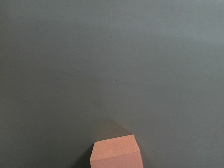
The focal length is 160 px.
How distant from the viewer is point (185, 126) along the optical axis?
24.5cm

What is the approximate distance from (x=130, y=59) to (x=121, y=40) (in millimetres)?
31

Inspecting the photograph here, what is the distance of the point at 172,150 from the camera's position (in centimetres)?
24.5

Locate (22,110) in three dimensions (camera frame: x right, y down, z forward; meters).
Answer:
(-0.132, 0.038, 0.241)

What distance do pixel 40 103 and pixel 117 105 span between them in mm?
114

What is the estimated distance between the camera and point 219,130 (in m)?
0.246

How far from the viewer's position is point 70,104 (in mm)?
242

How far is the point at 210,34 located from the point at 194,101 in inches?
4.08

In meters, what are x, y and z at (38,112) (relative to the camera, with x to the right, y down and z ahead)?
(-0.108, 0.040, 0.241)

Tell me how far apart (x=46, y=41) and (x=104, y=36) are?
0.087m

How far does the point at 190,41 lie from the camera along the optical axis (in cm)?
24.2

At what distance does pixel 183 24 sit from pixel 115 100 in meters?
0.152

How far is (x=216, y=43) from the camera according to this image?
0.796ft

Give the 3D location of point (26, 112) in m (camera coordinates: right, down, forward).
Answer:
(-0.128, 0.041, 0.241)

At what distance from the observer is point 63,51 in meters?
0.240

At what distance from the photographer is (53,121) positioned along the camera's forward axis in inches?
9.52

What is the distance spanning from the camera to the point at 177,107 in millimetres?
244

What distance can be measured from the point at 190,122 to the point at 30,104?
0.240 m
